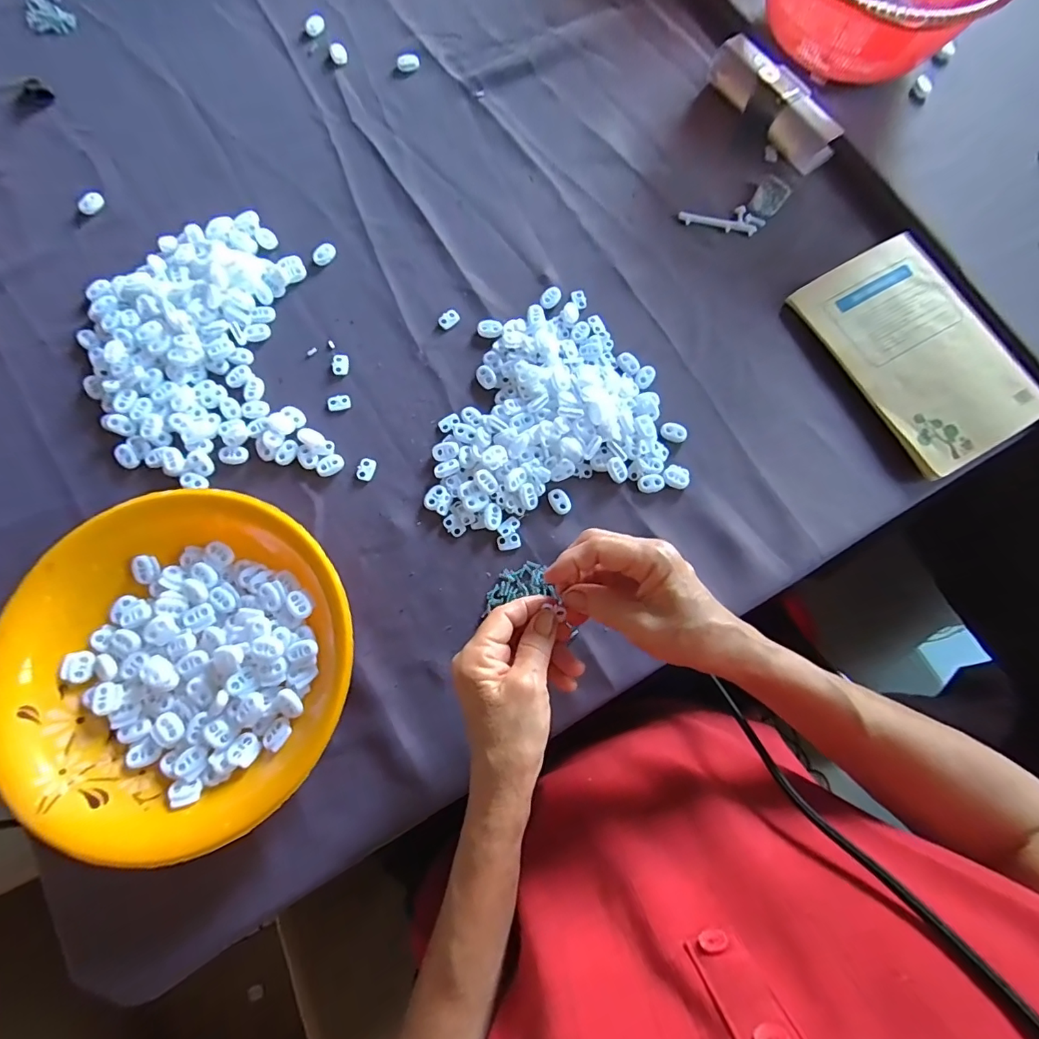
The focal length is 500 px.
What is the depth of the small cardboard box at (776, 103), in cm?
50.5
